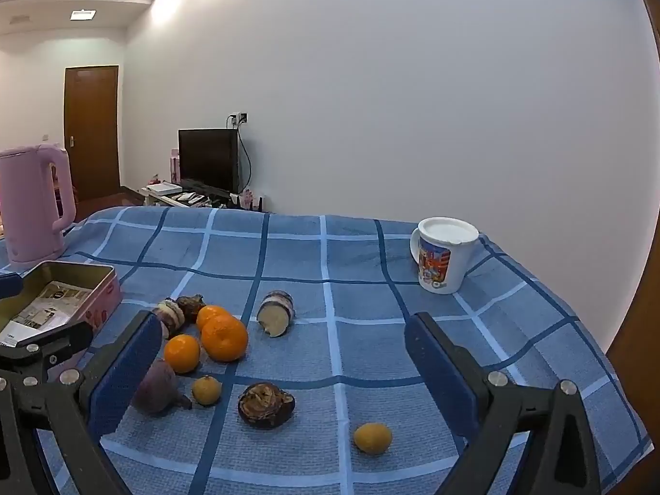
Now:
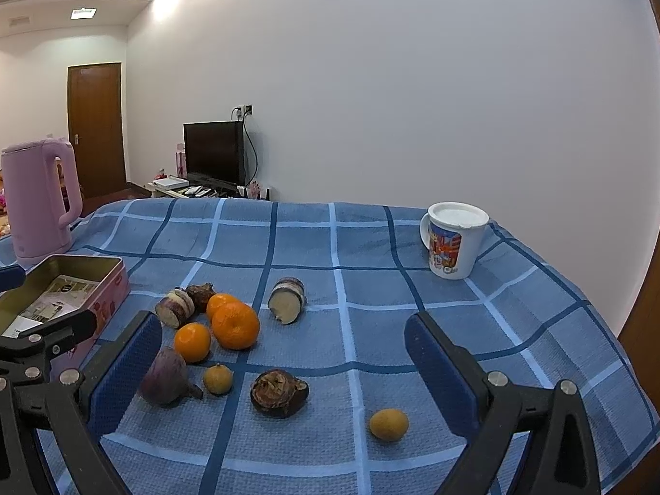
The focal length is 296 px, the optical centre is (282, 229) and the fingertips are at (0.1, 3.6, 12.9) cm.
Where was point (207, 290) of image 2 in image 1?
[197, 301]
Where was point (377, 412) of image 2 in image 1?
[362, 426]
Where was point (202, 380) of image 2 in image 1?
[191, 391]
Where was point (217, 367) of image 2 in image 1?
[206, 379]
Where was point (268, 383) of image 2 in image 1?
[255, 395]
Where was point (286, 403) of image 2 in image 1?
[273, 415]
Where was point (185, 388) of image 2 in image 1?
[175, 398]
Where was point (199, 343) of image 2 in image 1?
[188, 354]
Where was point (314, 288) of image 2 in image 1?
[303, 301]
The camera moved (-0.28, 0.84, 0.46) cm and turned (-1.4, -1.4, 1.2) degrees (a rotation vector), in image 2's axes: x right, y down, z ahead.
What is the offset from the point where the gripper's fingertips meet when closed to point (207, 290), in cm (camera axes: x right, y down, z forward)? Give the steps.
Match in image 1: (197, 301)
Lens distortion: small
Without the rotation = (197, 301) rotated by (1.4, 1.4, -1.2) degrees = (207, 295)
Disparity in y = 295 - 290 = 5 px, too small to triangulate
Depth by eye ≈ 34.0 cm
Right of the camera ≈ -9.0 cm
Down from the camera ≈ 7.3 cm
From the fingertips = (right, down, depth) - fingertips = (-9.0, 7.3, 34.0) - (0.1, 3.6, 12.9) = (-9.1, 3.7, 21.1) cm
Would the fingertips close on that exact spot? no
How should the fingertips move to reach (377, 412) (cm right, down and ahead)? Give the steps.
Match in image 1: (362, 426)
Lens distortion: too large to triangulate
Depth by eye ≈ 18.7 cm
Right of the camera ≈ 7.3 cm
Down from the camera ≈ 14.1 cm
From the fingertips = (right, down, depth) - fingertips = (7.3, 14.1, 18.7) - (0.1, 3.6, 12.9) = (7.2, 10.5, 5.8) cm
Would the fingertips close on that exact spot? no
